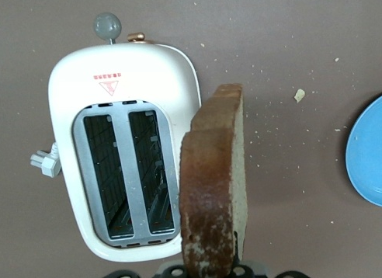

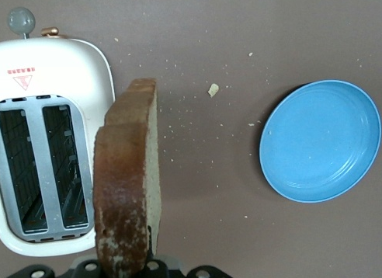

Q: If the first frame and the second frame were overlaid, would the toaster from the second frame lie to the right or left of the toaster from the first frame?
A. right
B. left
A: B. left
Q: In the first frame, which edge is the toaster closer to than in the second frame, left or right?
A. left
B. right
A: B. right
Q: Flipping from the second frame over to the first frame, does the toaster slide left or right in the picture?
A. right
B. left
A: A. right
